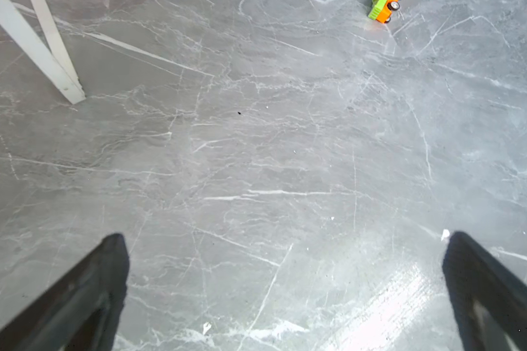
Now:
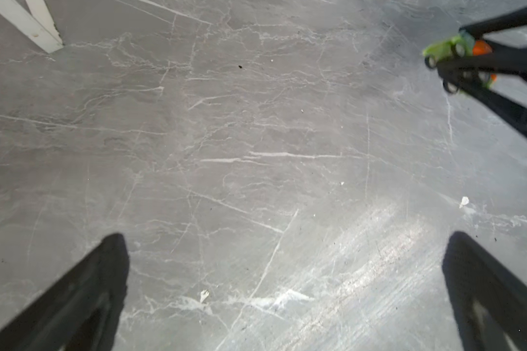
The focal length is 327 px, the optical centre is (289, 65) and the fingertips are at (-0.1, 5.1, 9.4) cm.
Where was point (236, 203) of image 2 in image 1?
[236, 238]
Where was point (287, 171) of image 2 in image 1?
[281, 208]
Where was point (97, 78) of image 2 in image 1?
[113, 125]
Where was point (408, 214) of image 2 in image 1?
[394, 246]
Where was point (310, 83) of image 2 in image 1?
[301, 126]
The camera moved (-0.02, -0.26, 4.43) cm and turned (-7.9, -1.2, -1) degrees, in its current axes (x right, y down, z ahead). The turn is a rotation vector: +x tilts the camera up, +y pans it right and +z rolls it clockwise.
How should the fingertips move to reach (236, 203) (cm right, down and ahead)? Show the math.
Same point in image 1: (236, 238)
Lens distortion: small, but non-square pixels can throw off triangulation
Estimated depth ~ 26.8 cm
Right of the camera ~ -4.3 cm
Down from the camera ~ 10.6 cm
Offset = (right, down, depth) - fingertips = (-4.3, 10.6, 26.8) - (-0.1, 5.1, 9.4) = (-4.2, 5.5, 17.4) cm
Between the fingers? no
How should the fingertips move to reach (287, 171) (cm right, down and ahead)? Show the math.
Same point in image 1: (281, 208)
Lens distortion: small, but non-square pixels can throw off triangulation
Estimated depth ~ 28.4 cm
Right of the camera ~ -0.2 cm
Down from the camera ~ 8.7 cm
Offset = (right, down, depth) - fingertips = (-0.2, 8.7, 28.4) - (-0.1, 5.1, 9.4) = (-0.1, 3.6, 19.0) cm
Between the fingers? no
